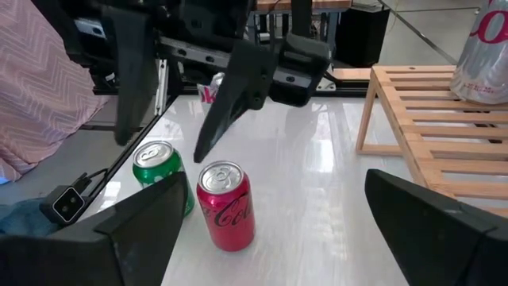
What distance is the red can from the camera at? 29.4 centimetres.
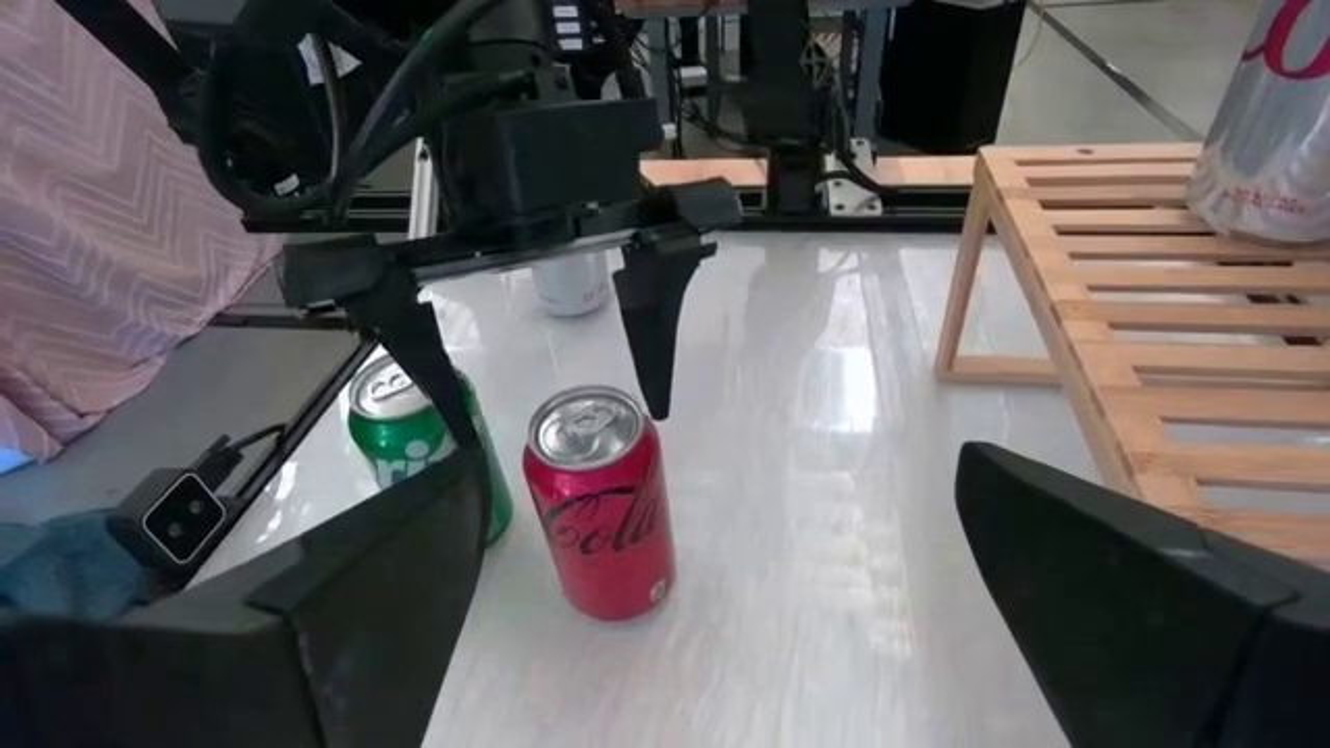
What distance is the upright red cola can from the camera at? 29.2 centimetres.
